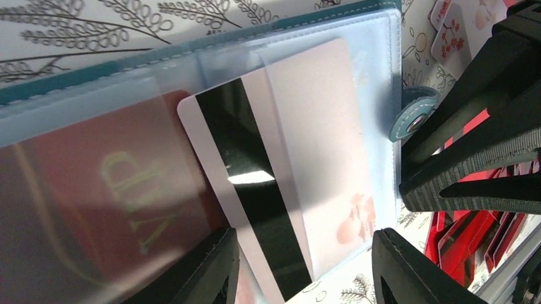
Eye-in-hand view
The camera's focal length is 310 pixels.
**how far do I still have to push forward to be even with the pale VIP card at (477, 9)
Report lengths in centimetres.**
10.2 centimetres.

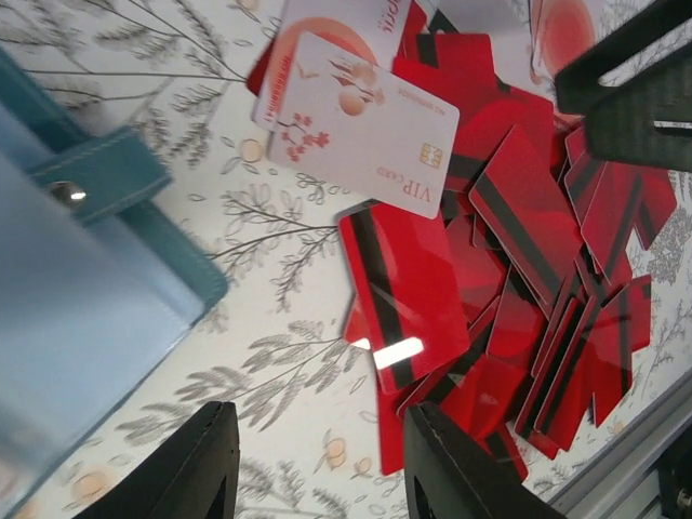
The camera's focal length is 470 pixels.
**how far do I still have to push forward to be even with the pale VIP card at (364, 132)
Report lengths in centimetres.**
13.0 centimetres.

